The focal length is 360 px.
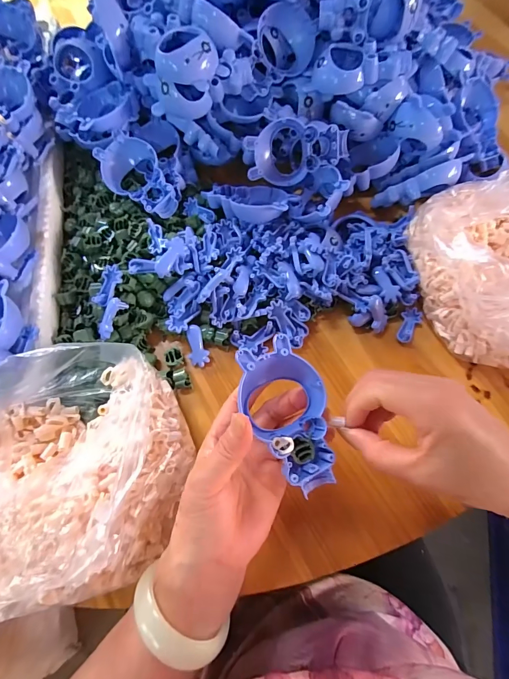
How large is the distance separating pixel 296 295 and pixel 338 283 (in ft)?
0.144

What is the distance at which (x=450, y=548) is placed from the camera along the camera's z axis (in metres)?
0.961

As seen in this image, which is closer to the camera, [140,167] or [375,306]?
[375,306]

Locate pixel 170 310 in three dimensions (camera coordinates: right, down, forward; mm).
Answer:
(-81, -28, 347)

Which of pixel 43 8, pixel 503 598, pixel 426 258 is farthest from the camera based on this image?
pixel 503 598

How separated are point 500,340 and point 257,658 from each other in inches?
13.47

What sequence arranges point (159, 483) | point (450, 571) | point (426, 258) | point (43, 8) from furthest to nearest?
point (450, 571) → point (43, 8) → point (426, 258) → point (159, 483)

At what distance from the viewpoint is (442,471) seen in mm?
207

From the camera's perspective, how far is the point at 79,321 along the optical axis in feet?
1.150

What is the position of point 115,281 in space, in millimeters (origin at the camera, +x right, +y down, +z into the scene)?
(-131, -55, 338)

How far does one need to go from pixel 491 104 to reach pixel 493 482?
16.71 inches

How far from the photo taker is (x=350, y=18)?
0.348 meters

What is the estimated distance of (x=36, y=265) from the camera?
0.343 meters

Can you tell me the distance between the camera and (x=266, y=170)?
37.0 centimetres

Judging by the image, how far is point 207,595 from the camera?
23.5 centimetres

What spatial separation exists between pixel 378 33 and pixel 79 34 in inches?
12.86

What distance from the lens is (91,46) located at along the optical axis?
389 mm

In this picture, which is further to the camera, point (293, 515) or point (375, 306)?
point (375, 306)

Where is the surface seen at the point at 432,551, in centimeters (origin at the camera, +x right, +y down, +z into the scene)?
(48.3, 57.7, 97.1)

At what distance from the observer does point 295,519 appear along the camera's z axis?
299 mm

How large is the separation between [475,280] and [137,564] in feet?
1.191

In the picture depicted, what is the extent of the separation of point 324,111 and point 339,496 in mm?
391

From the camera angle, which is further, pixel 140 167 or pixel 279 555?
pixel 140 167
